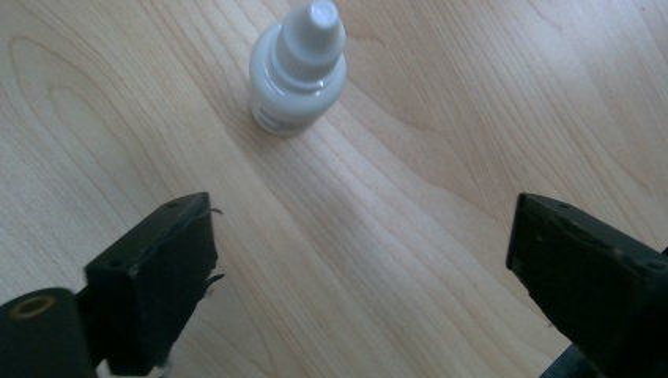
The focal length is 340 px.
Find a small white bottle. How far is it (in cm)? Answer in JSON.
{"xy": [296, 70], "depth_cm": 9.4}
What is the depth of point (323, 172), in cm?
15.6
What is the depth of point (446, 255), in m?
0.171
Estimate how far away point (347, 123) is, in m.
0.159
